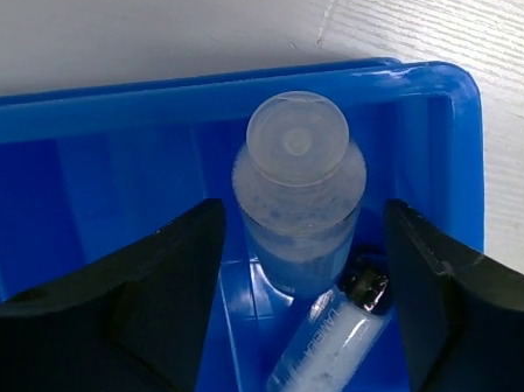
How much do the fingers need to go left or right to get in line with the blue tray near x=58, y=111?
left by 67 millimetres
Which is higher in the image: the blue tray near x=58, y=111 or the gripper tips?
the blue tray near x=58, y=111
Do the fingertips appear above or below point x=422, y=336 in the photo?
above
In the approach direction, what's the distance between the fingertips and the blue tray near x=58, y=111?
9 millimetres
